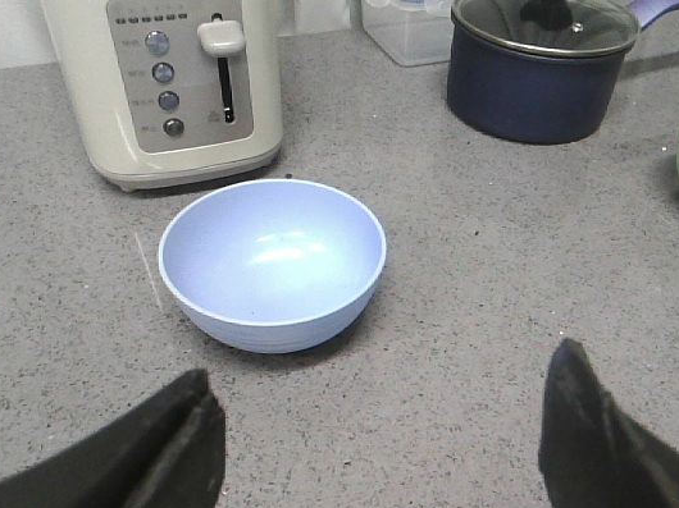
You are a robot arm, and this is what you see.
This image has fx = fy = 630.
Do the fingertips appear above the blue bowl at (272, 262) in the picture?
No.
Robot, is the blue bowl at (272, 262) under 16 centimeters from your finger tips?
No.
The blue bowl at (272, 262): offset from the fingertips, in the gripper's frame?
Left by 8.0 centimeters, then down by 6.7 centimeters, then forward by 31.0 centimeters.
